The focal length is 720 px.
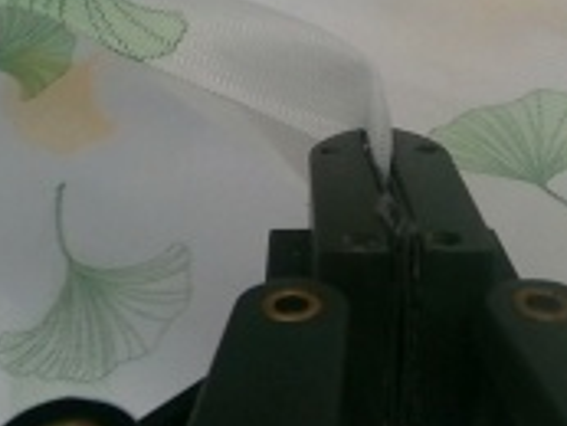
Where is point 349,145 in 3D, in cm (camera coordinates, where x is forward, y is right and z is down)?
(12.0, 1.1, -1.2)

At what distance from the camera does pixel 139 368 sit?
181 mm

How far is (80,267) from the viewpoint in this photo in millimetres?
199

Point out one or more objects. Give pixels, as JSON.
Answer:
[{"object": "white mesh", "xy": [342, 86]}]

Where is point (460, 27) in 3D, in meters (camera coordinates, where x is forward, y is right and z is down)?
(0.216, 0.055, -0.058)

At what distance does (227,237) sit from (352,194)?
10.4 centimetres

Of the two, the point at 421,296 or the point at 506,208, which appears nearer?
the point at 421,296

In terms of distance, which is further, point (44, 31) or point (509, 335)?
point (44, 31)

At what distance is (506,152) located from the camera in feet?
0.625

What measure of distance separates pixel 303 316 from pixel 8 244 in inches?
6.16

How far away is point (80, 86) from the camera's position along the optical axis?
23.3cm

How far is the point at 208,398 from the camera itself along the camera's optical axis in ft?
0.206

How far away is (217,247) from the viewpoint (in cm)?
19.4

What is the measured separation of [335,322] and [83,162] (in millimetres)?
162

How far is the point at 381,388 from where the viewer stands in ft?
0.275

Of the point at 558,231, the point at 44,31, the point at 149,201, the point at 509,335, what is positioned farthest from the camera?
the point at 44,31

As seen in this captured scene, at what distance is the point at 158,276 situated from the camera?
0.193 metres

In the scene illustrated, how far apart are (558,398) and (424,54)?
0.167m
